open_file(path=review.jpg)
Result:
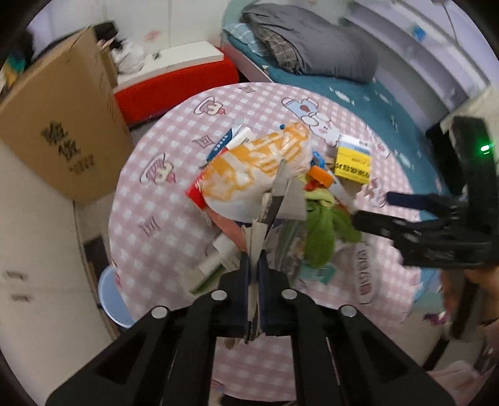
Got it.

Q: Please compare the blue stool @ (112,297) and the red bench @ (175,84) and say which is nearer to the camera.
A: The blue stool
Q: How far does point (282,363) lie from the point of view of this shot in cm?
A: 18.2cm
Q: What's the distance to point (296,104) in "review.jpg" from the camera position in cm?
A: 33.3cm
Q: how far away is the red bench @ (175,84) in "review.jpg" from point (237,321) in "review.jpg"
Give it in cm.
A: 119.0cm
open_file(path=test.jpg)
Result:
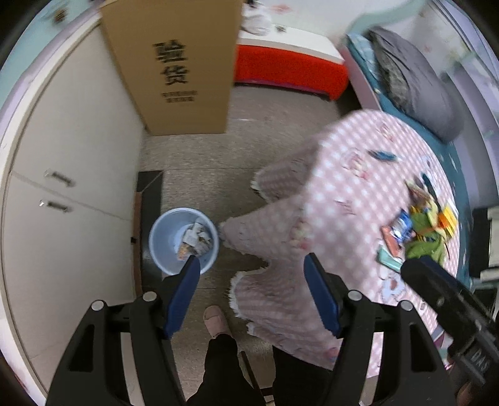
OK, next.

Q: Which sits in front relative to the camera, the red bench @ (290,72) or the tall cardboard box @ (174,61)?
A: The tall cardboard box
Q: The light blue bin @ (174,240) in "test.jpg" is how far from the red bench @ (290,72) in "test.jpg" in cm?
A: 113.4cm
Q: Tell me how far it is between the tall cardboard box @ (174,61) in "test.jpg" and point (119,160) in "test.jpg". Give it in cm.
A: 44.9cm
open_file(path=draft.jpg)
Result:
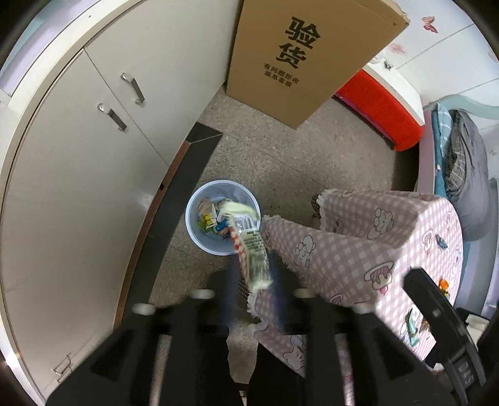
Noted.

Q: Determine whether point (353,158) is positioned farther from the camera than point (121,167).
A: Yes
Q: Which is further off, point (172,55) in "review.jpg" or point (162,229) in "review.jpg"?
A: Point (172,55) in "review.jpg"
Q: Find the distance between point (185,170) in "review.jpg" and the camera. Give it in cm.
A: 24.6cm
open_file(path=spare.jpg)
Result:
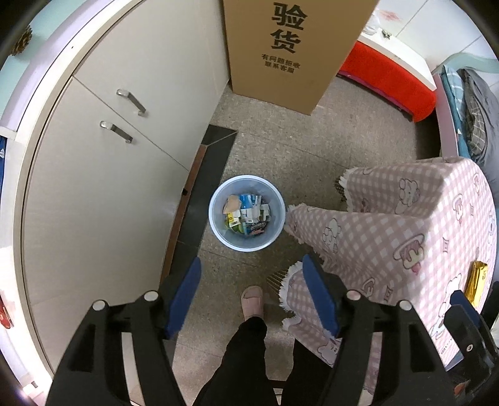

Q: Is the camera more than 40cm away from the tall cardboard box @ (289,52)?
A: Yes
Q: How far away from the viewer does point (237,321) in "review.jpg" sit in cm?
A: 6.6cm
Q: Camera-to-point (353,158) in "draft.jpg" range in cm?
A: 103.9cm
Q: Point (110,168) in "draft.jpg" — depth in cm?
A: 34.5cm
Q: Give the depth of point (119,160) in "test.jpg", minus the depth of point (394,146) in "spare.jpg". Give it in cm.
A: -26.0cm
